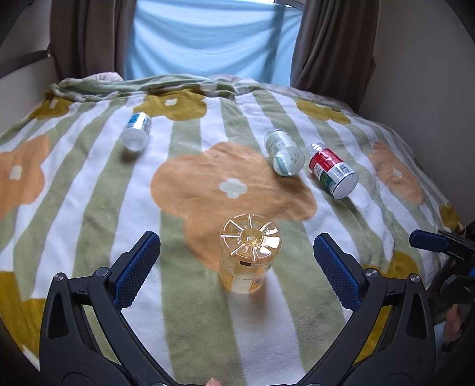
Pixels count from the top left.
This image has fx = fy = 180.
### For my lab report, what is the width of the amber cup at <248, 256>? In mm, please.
about 50 mm

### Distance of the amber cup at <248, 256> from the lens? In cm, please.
about 14.6 cm

